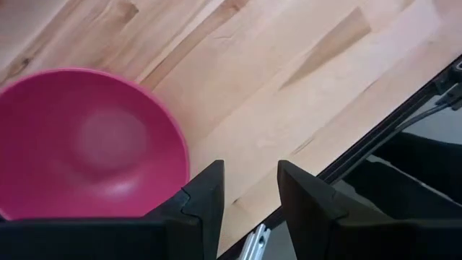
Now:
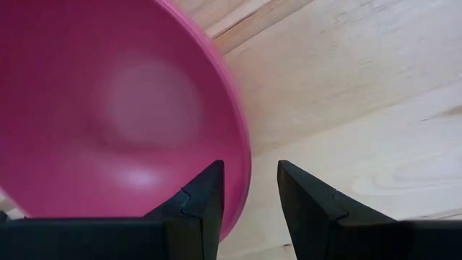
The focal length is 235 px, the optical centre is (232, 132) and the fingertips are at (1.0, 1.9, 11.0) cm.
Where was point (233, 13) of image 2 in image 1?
[151, 63]
